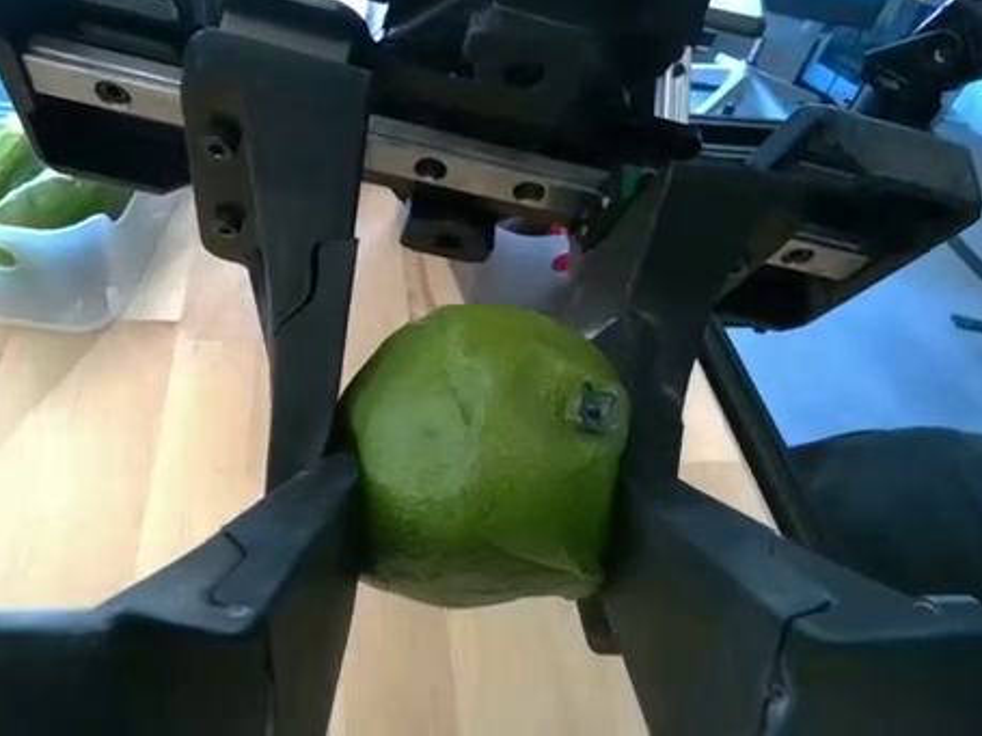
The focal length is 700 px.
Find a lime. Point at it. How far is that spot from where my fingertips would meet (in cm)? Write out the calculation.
Where the fingertips would meet: pixel (483, 477), depth ≈ 11.0 cm
Lime: pixel (486, 400), depth ≈ 9.3 cm
Forward = object depth − fingertip depth = 9.3 − 11.0 = -1.7 cm
Right of the fingertips ≈ -0.1 cm
Down from the fingertips ≈ -1.3 cm
Distance = √(forward² + right² + down²) = √((-1.7)² + (-0.1)² + (-1.3)²) = 2.1 cm
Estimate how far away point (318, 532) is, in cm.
7.7
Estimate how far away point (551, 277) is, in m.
0.417
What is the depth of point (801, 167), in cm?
12.7
